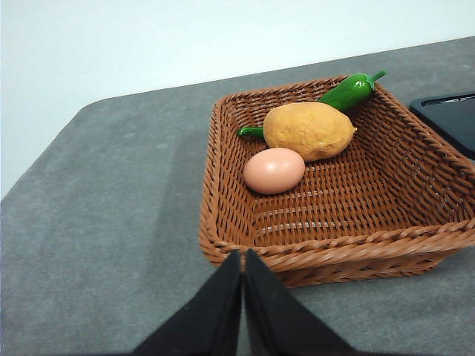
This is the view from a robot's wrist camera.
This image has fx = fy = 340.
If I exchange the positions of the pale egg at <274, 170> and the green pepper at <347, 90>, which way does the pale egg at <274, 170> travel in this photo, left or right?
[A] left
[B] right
B

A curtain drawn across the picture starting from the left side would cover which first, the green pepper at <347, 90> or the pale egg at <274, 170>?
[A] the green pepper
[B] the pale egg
B

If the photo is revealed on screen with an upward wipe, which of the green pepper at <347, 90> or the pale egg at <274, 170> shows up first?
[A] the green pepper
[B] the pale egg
B

